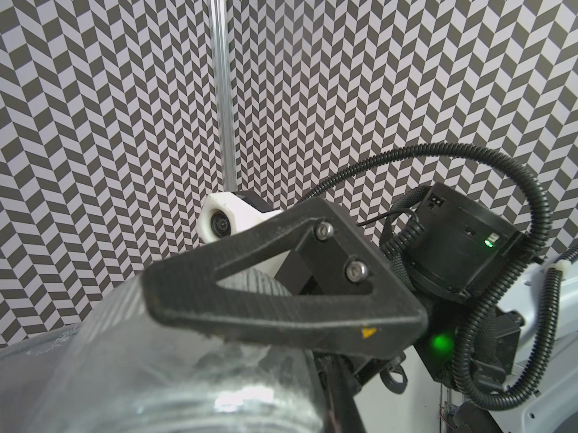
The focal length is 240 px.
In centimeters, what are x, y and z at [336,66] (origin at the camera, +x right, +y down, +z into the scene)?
(10.5, -30.5, 54.4)

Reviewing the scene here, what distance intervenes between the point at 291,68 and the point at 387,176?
332mm

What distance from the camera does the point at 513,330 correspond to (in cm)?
16.3

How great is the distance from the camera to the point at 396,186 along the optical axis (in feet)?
1.807

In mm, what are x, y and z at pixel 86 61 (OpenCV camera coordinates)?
(-357, -255, 446)

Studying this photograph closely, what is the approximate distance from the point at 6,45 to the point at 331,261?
55.7 centimetres

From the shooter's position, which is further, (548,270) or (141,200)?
(141,200)

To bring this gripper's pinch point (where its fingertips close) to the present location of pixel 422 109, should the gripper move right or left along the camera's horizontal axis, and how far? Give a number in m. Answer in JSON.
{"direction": "right", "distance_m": 0.263}

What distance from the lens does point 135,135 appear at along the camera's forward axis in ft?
1.781

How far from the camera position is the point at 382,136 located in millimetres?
535

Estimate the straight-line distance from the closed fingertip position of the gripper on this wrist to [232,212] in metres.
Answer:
0.091

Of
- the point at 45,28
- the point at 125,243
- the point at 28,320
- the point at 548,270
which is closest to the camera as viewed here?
the point at 548,270

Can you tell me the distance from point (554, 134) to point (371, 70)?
33.0 centimetres

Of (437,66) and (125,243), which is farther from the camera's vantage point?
(125,243)

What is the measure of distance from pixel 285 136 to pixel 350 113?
18.4 centimetres

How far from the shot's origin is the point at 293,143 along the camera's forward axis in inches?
25.85

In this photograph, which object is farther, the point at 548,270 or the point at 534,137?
the point at 534,137

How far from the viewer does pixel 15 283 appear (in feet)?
1.394

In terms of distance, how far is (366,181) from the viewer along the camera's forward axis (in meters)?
0.583

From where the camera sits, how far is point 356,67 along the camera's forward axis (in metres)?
0.523

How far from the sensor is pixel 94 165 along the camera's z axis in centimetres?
48.8

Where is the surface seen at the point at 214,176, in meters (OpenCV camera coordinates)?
(-0.234, -0.114, 0.771)

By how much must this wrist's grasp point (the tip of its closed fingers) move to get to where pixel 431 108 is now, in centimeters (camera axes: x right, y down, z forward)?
(27.5, -25.1, 38.4)

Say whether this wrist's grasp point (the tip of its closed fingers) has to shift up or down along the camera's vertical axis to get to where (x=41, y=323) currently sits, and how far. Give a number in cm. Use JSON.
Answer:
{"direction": "down", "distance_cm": 13.8}

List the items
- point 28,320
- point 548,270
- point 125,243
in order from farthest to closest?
point 125,243
point 28,320
point 548,270

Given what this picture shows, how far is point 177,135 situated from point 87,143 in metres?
0.200

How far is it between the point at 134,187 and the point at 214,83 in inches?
13.55
